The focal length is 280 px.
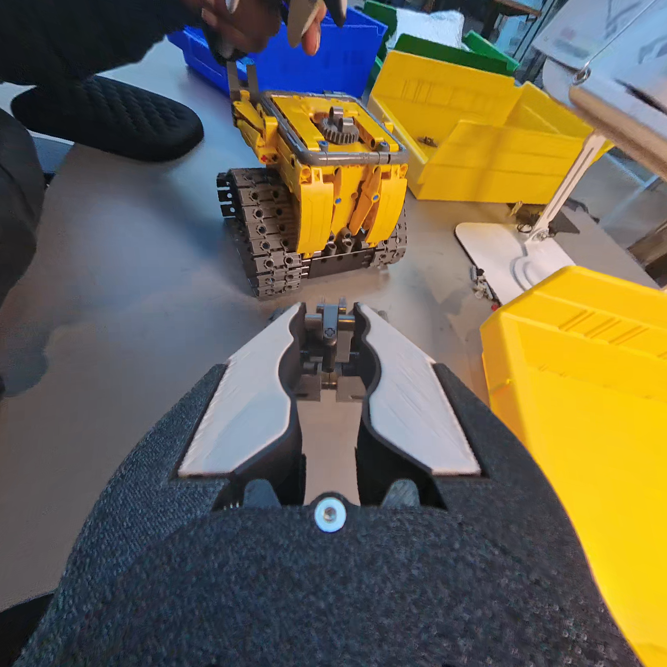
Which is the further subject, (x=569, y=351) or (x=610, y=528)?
(x=569, y=351)

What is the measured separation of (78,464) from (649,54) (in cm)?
47.6

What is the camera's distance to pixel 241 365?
9.3cm

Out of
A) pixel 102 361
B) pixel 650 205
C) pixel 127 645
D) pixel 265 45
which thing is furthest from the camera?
pixel 650 205

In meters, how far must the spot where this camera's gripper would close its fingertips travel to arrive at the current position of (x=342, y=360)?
0.030

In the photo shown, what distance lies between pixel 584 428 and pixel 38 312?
442 mm

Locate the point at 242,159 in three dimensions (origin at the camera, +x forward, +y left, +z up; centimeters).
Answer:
(35.9, 11.6, 22.3)

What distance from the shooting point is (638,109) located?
0.206 metres

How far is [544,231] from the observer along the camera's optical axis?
36.6 cm

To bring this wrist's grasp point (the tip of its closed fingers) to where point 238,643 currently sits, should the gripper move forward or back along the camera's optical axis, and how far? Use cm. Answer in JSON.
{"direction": "back", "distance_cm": 11.5}

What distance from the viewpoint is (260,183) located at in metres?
0.208

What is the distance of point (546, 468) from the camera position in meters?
0.161

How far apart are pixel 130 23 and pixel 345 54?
1.111ft

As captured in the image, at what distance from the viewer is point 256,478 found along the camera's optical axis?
65 millimetres

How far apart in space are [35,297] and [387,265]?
299mm

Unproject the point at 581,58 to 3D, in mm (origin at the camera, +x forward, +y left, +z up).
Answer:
(252, -224, 247)

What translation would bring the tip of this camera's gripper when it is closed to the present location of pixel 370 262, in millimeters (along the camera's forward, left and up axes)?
(125, -36, 56)

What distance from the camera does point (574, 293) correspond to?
0.203 m

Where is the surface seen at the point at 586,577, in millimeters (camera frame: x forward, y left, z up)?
(47, -43, -41)

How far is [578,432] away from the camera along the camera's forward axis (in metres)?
0.239

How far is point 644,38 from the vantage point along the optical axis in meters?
0.214

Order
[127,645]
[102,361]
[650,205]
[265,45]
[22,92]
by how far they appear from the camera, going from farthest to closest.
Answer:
[650,205], [22,92], [265,45], [102,361], [127,645]

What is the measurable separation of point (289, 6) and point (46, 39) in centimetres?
24.3

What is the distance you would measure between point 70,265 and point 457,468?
30.0 cm

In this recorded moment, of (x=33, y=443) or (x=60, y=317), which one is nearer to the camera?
(x=33, y=443)

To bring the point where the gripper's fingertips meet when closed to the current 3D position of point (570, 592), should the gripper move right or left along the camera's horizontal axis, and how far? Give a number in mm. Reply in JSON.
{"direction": "right", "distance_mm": 39}

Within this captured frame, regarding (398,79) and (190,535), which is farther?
(398,79)
